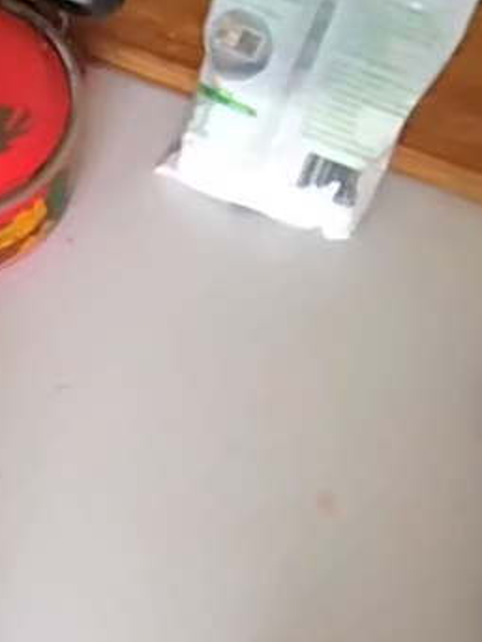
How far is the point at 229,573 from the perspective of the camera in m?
0.46

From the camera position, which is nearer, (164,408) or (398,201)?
(164,408)

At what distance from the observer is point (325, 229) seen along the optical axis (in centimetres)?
53.8

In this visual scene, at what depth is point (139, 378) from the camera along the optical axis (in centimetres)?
50.8

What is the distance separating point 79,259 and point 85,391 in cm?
7.3

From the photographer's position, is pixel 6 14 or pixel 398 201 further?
pixel 398 201

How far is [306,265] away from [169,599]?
178 mm

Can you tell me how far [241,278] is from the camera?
527 mm

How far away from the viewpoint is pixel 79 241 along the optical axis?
546 mm

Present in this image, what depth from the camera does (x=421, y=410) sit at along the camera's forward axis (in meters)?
0.52

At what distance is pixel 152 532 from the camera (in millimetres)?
473

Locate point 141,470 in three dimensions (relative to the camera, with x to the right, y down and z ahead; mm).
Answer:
(-46, 69, 485)

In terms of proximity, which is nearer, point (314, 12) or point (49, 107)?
point (49, 107)

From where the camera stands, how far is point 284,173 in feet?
1.71

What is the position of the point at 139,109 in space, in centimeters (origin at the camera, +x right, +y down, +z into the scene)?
(-5.4, -11.3, 56.5)

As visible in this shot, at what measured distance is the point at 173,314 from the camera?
52.0 centimetres

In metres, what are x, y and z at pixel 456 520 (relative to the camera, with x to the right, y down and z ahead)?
(0.098, 0.091, 0.492)

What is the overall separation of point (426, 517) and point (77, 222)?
229 millimetres

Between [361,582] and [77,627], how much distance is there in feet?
0.41

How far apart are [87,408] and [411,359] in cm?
16.1

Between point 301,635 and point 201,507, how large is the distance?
0.228 feet
